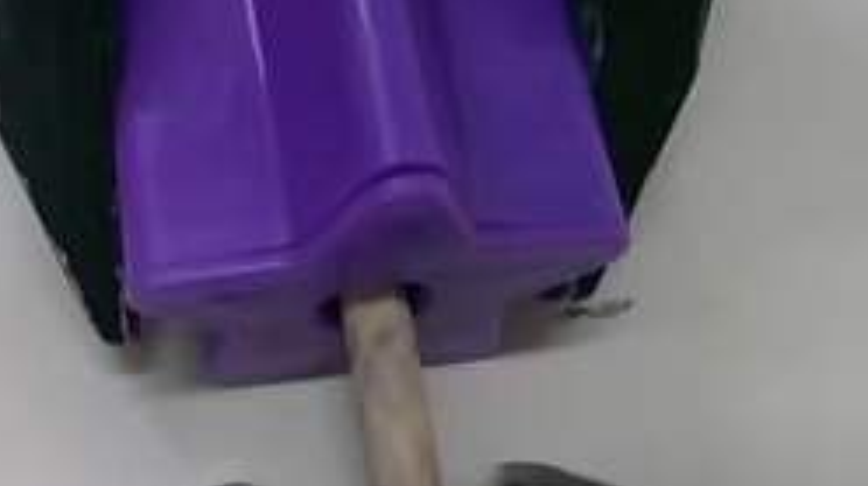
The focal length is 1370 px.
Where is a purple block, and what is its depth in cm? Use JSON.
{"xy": [358, 99], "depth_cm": 8.5}
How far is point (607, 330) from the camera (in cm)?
10.9
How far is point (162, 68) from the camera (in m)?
0.092
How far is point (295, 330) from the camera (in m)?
0.097
